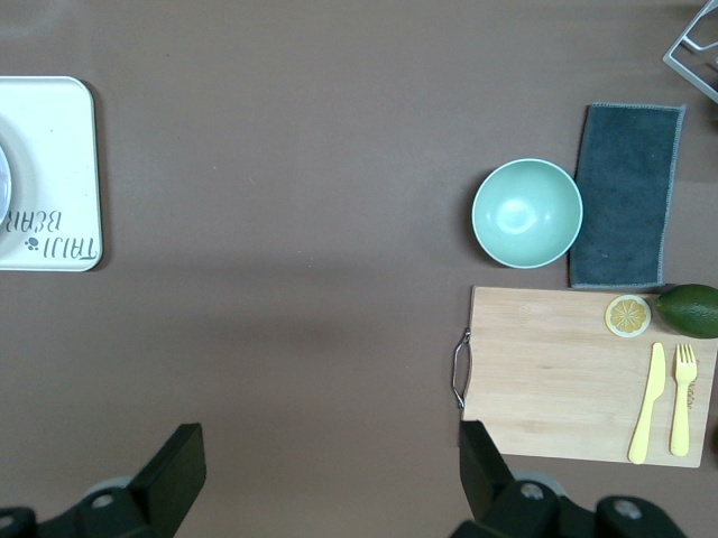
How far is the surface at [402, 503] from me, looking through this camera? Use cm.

roughly 63.5 centimeters

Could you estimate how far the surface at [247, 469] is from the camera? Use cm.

roughly 64.2 centimeters

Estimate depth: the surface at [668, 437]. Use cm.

roughly 59.3 centimeters

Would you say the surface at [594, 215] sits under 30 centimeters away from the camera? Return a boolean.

false

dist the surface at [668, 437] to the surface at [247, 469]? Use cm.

roughly 59.8 centimeters

